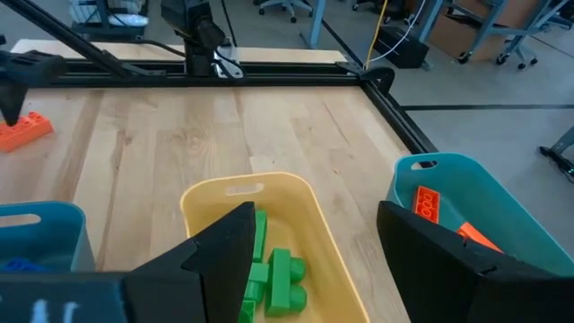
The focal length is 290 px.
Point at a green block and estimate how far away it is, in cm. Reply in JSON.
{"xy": [262, 250], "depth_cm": 31.8}
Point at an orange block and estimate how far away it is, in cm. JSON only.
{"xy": [427, 196], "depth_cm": 42.2}
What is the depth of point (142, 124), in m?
0.47
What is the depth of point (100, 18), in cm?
223.2
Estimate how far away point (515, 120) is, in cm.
243.1
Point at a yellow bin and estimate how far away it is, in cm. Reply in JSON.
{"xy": [280, 192], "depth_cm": 35.0}
